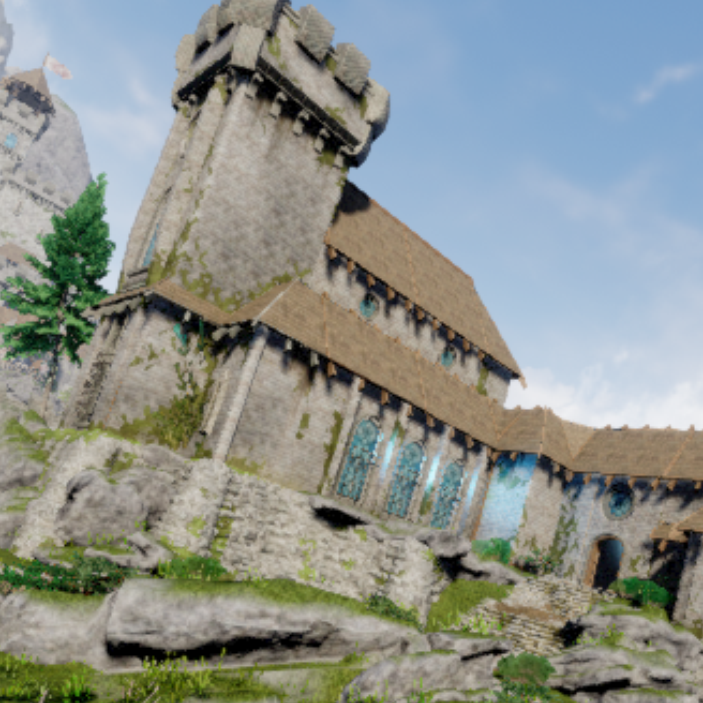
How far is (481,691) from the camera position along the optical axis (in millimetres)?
14426

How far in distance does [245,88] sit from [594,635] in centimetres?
2662

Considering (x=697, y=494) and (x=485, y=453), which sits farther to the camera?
(x=485, y=453)

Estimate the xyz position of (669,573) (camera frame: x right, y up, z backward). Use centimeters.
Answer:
(1463, -1013, -2855)

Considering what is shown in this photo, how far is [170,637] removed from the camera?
15.6 meters

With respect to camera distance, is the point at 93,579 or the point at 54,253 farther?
the point at 54,253

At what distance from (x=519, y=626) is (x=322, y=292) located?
18077mm

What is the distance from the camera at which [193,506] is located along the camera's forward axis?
83.2 ft

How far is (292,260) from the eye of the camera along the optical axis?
33.5 metres

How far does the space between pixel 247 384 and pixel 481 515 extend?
48.7 ft

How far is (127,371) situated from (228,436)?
15.7 ft

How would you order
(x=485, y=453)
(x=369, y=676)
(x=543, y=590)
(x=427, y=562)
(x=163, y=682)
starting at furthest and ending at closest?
(x=485, y=453), (x=543, y=590), (x=427, y=562), (x=163, y=682), (x=369, y=676)

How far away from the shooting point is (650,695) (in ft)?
58.8

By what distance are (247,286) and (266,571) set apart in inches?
492

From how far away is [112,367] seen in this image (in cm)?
2969

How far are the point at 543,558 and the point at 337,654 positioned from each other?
1814cm

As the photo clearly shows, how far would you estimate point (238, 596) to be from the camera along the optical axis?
52.8 ft

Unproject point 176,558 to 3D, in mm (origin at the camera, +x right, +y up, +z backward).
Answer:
(-5918, -7247, -24076)

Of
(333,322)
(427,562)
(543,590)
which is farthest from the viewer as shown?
(333,322)

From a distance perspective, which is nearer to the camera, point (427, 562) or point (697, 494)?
point (427, 562)

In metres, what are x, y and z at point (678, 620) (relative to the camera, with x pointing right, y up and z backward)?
(13.09, -10.73, -24.53)

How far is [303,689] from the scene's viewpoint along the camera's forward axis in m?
14.7

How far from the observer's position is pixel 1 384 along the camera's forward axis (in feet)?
175
